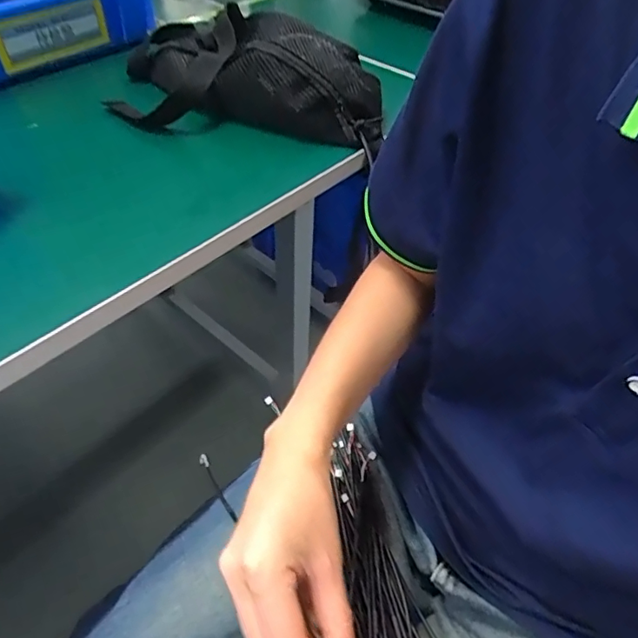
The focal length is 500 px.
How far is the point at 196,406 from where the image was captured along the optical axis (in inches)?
42.25

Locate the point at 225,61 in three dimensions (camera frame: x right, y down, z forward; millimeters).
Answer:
(-92, -253, 496)

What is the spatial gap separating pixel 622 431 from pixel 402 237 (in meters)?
0.183

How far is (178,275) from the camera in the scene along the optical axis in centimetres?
37.8

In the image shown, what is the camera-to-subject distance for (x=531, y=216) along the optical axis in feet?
0.863

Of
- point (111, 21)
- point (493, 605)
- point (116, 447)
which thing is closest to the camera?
point (493, 605)

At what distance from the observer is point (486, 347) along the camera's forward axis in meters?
0.323

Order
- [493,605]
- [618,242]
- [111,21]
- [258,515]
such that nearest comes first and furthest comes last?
[618,242], [258,515], [493,605], [111,21]

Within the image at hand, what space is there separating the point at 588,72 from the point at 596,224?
6.8cm

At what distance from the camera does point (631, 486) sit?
0.284m

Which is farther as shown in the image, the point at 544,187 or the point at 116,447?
the point at 116,447

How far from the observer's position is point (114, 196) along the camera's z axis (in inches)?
21.15

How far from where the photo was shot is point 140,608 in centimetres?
43.1

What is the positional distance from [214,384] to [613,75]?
100.9 centimetres

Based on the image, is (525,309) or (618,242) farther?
(525,309)

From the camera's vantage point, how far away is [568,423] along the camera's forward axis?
0.300m

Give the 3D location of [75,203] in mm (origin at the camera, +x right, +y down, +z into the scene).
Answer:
(-257, -121, 529)

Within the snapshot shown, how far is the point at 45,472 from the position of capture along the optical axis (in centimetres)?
94.9

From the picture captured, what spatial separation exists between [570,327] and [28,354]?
322 mm

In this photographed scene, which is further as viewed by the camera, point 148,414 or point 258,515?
point 148,414

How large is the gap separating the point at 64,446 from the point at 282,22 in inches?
33.00

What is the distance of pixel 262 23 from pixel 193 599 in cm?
53.5

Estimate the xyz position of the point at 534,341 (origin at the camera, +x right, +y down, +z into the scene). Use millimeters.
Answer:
(126, 13, 294)
